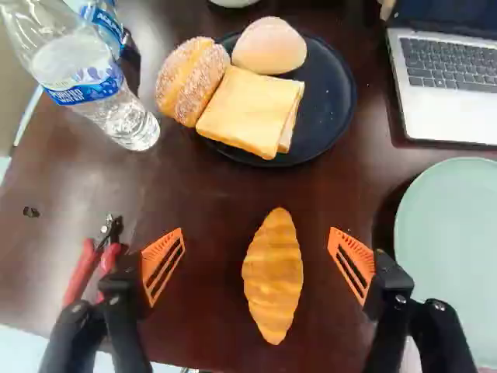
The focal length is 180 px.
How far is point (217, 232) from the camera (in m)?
0.238
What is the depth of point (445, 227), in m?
0.229
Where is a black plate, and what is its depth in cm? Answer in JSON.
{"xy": [327, 106], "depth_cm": 27.9}
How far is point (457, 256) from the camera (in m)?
0.221
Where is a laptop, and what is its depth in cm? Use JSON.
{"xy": [443, 40], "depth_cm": 29.8}
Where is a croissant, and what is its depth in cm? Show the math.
Position in the image: (272, 268)
Endpoints: (272, 211), (272, 343)
Size in pixels = 343 - 211 = 132 px
Real size ≈ 13.6 cm
Depth = focal length × real size / size in pixels = 180 × 13.6 / 132 = 18.5 cm
